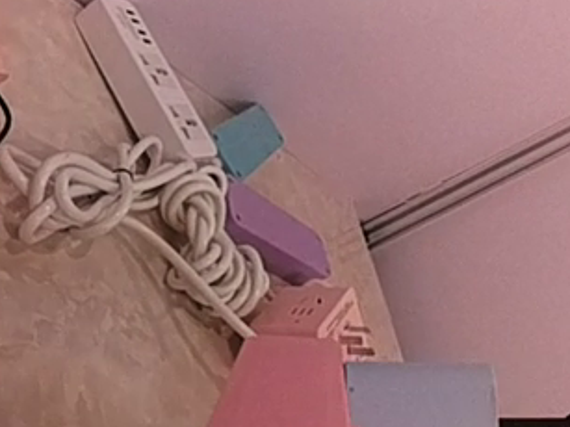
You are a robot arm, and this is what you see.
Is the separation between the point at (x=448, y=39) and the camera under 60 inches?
yes
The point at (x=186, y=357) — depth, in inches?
16.5 inches
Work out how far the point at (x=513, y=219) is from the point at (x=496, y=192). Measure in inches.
2.0 inches
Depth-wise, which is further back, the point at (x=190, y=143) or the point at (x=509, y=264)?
the point at (x=509, y=264)
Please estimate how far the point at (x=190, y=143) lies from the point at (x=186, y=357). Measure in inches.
6.2 inches
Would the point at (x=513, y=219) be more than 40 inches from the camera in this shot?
no
